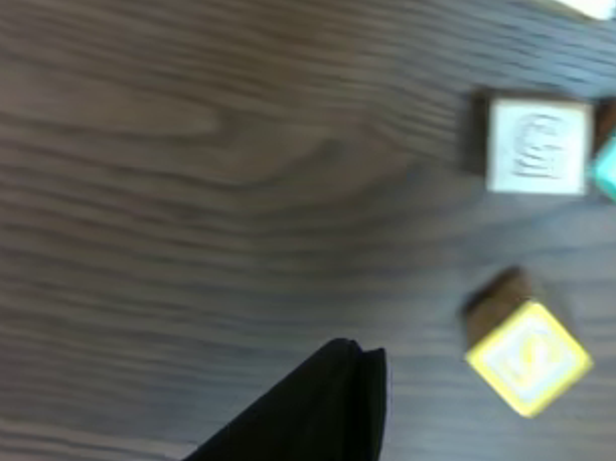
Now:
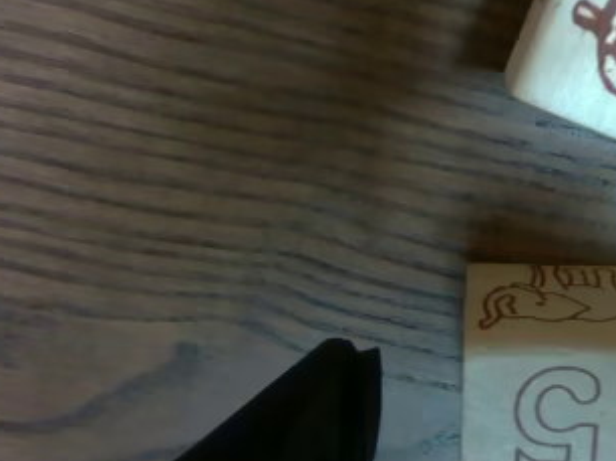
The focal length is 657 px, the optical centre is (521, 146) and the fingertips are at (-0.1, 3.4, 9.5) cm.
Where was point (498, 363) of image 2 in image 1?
[508, 110]
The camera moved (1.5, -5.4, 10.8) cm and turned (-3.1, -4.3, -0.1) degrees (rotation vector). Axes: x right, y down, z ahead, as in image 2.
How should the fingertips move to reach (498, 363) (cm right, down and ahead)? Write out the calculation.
Match in image 1: (508, 110)
Lens distortion: small
With the camera's turn undone = (508, 110) rotated by (3.1, 4.3, 0.1) degrees = (558, 74)
Shift in y = 74 - 363 = -289 px
Pixels from centre = 74 - 146 = -72 px
Depth = (focal length × move down - pixels from centre × move ahead) / shift = (657 × (-5.4) - (-72) × 10.8) / (-289) = (-3547.8 - (-777.6)) / (-289) = -2770.2 / (-289) = 9.6 cm
Right of the camera = (x - centre x) × depth / focal length = (498 - 521) × 9.6 / 657 = -0.3 cm
Down from the camera = (y - centre y) × depth / focal length = (363 - 146) × 9.6 / 657 = 3.2 cm
From the fingertips = (right, down, depth) - fingertips = (-0.3, 3.2, 9.6) - (-0.1, 3.4, 9.5) = (-0.2, -0.2, 0.1) cm
If I closed now, would that point be between the fingertips? yes
